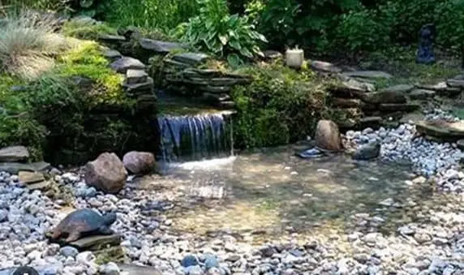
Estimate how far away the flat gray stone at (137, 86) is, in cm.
655.5
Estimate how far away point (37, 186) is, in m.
5.227
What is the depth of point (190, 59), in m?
7.449
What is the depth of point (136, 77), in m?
6.625
